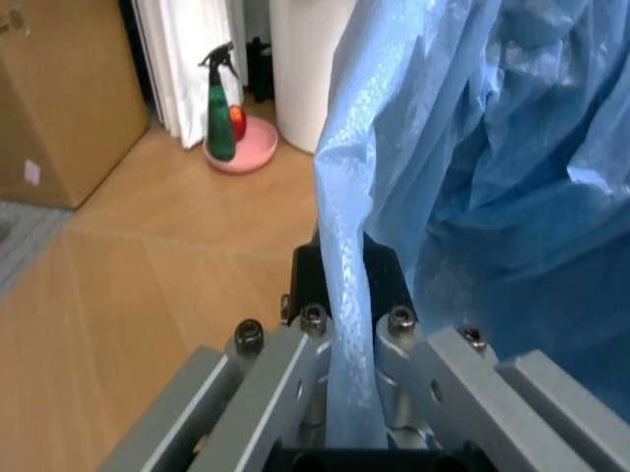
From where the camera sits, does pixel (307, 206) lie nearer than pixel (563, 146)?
No
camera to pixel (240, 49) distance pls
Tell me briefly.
109.2 cm.
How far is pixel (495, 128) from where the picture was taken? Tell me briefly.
Pixel (495, 128) sits about 17.9 cm away.
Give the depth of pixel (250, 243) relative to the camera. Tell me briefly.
Depth: 72.4 cm.
